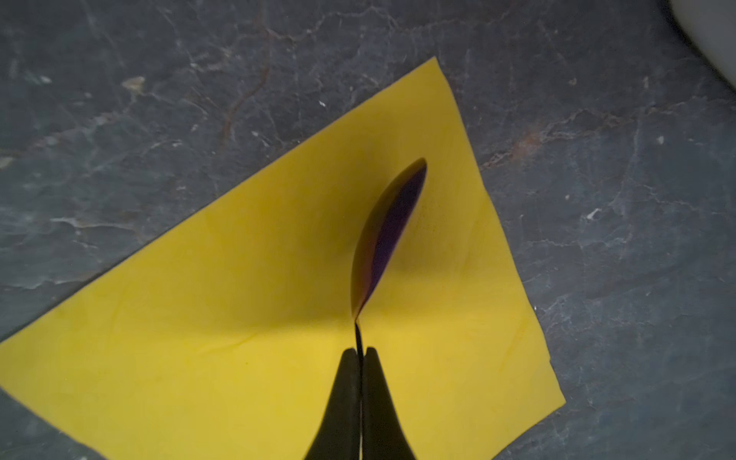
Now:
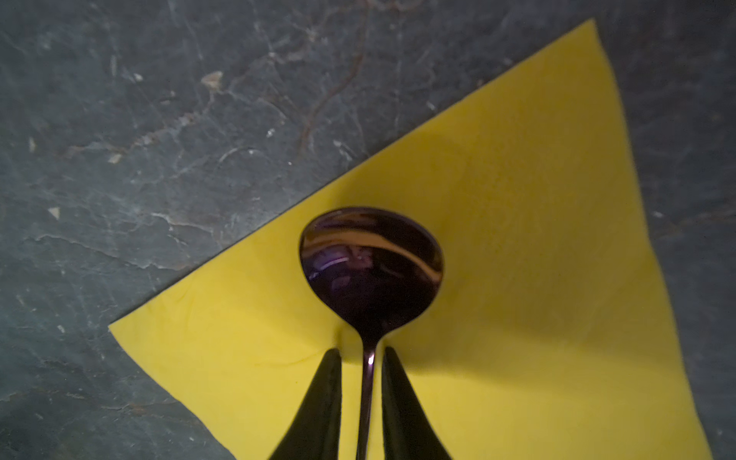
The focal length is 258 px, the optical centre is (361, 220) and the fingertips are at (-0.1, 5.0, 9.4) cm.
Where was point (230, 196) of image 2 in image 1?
[152, 189]
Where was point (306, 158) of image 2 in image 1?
[229, 147]
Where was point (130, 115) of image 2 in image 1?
[31, 117]
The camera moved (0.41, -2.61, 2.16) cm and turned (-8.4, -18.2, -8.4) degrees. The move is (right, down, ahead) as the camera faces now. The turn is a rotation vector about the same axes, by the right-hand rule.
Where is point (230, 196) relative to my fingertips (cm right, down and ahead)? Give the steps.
Same point in image 1: (152, 189)
Lens distortion: small
Corrected for the turn = (152, 189) rotated by (8.4, 18.2, 8.4) degrees = (266, 137)
Disparity in y = 137 - 196 = -59 px
Pixels from centre = 137 - 220 = -83 px
Depth = (focal length * move down - pixels from centre * move ahead) / disparity = (258 * (-2.61) - (-83) * 2.16) / (-59) = (-673.38 - (-179.28)) / (-59) = -494.1 / (-59) = 8.4 cm
Right of the camera = (x - centre x) * depth / focal length = (230 - 361) * 8.4 / 258 = -4.3 cm
Down from the camera = (y - centre y) * depth / focal length = (196 - 220) * 8.4 / 258 = -0.8 cm
From the fingertips = (right, down, depth) - fingertips = (-4.3, -0.8, 8.4) - (-0.1, 5.0, 9.4) = (-4.2, -5.8, -1.0) cm
Between the fingers? no
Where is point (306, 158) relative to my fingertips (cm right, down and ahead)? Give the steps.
Same point in image 1: (229, 147)
Lens distortion: small
Corrected for the turn = (229, 147) rotated by (8.4, 18.2, 8.4) degrees = (330, 101)
Disparity in y = 101 - 158 = -57 px
Pixels from centre = 101 - 220 = -119 px
Depth = (focal length * move down - pixels from centre * move ahead) / disparity = (258 * (-2.61) - (-119) * 2.16) / (-57) = (-673.38 - (-257.04)) / (-57) = -416.34 / (-57) = 7.3 cm
Right of the camera: about -1.5 cm
Down from the camera: about -1.6 cm
From the fingertips = (right, down, depth) - fingertips = (-1.5, -1.6, 7.3) - (-0.1, 5.0, 9.4) = (-1.4, -6.6, -2.1) cm
Between the fingers? no
